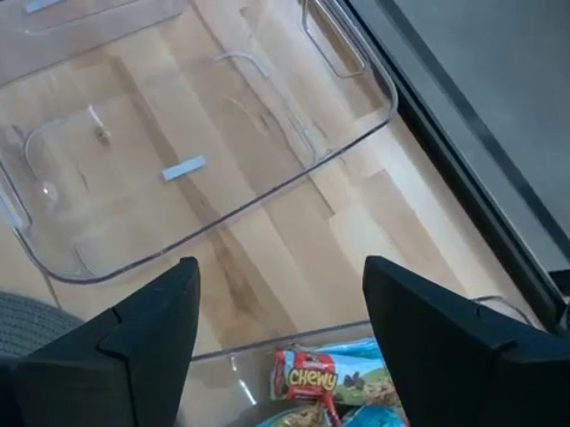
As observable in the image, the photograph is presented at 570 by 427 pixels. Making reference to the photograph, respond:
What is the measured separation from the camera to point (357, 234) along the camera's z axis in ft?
1.16

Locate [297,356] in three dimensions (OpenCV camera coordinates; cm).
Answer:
(0.8, 9.8, 26.8)

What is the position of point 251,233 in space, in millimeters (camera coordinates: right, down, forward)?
(-29, 16, 326)

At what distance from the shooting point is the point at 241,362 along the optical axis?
0.29 m

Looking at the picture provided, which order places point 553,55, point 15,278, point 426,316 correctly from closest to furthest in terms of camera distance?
1. point 426,316
2. point 15,278
3. point 553,55

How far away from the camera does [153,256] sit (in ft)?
0.97

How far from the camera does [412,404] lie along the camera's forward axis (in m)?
0.09

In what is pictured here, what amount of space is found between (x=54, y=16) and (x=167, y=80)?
0.376 feet

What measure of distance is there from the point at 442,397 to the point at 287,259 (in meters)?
0.26

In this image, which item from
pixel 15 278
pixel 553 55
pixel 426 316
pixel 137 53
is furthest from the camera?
pixel 553 55

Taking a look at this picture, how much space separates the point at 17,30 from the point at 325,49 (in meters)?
0.29

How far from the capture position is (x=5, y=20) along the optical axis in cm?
31.6

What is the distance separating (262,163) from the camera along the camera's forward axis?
13.71 inches

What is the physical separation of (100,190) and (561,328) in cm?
42.2

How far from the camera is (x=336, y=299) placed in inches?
13.02

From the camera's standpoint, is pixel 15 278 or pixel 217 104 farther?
pixel 217 104

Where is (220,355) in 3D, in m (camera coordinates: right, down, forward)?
(-0.049, 0.107, 0.289)

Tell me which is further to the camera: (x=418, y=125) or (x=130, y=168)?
(x=418, y=125)

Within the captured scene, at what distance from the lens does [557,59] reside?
178.7 cm

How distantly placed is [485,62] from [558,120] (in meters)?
0.38

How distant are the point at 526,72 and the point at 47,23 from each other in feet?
6.21

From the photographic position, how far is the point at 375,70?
42.0 cm

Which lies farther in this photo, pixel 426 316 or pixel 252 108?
pixel 252 108
